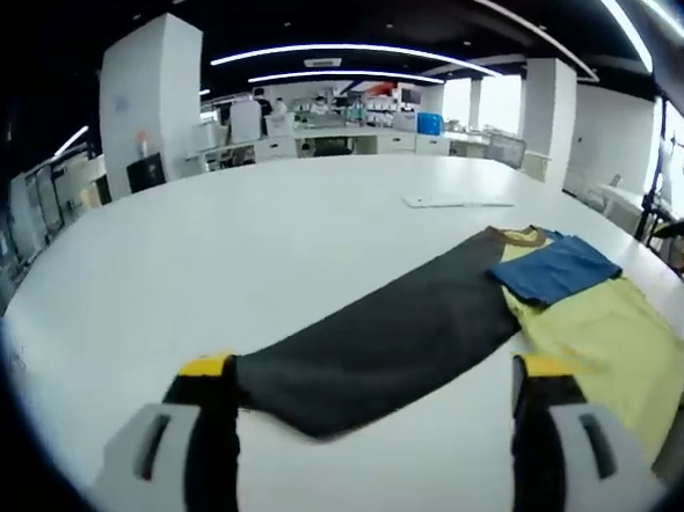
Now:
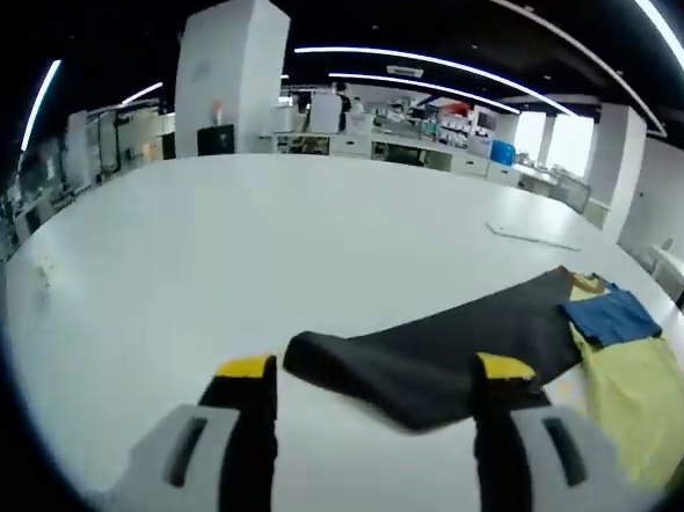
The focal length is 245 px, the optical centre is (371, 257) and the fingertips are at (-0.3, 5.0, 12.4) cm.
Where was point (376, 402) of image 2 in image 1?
[280, 415]
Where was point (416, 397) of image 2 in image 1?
[319, 404]
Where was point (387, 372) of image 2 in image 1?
[284, 384]
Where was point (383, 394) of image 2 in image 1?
[282, 406]
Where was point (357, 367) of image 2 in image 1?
[252, 385]
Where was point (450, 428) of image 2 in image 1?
[366, 428]
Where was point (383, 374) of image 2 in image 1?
[277, 387]
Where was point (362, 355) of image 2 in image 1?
[261, 369]
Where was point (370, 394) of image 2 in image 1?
[272, 408]
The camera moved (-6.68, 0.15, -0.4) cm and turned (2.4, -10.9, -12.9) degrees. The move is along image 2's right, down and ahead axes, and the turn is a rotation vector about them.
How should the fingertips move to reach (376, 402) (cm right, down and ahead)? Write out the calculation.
In image 1: (280, 415)
Lens distortion: too large to triangulate
Estimated depth ≈ 15.4 cm
Right of the camera ≈ 0.3 cm
Down from the camera ≈ 10.5 cm
Offset = (right, down, depth) - fingertips = (0.3, 10.5, 15.4) - (-0.3, 5.0, 12.4) = (0.6, 5.5, 3.0) cm
Between the fingers? no
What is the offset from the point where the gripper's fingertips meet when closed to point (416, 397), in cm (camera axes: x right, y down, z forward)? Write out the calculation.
In image 1: (319, 404)
Lens distortion: too large to triangulate
Estimated depth ≈ 16.0 cm
Right of the camera ≈ 3.4 cm
Down from the camera ≈ 10.6 cm
Offset = (right, down, depth) - fingertips = (3.4, 10.6, 16.0) - (-0.3, 5.0, 12.4) = (3.7, 5.6, 3.6) cm
Between the fingers? no
